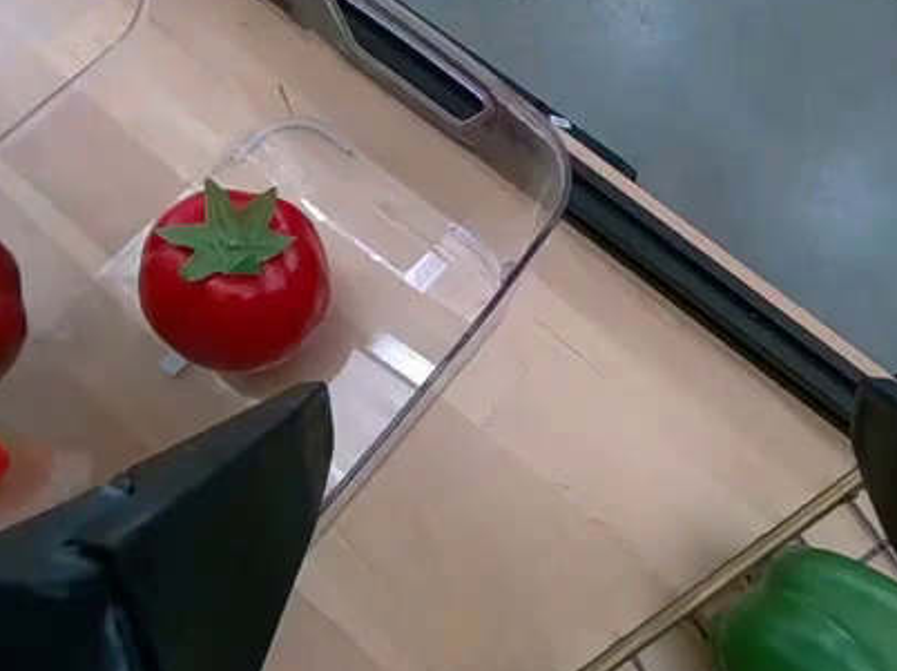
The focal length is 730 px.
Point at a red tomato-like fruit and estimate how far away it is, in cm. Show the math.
Pixel: (235, 288)
Opposite edges: (167, 211), (300, 343)
Span in pixels = sqrt((300 - 167)^2 + (343 - 211)^2) = 187 px
Physical span: about 6.7 cm
Distance from the camera = focal length * physical span / span in pixels = 730 * 6.7 / 187 = 26.2 cm
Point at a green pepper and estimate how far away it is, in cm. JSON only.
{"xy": [824, 636], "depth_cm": 23.3}
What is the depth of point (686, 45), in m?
1.45
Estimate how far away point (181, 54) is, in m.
0.36
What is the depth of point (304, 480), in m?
0.10
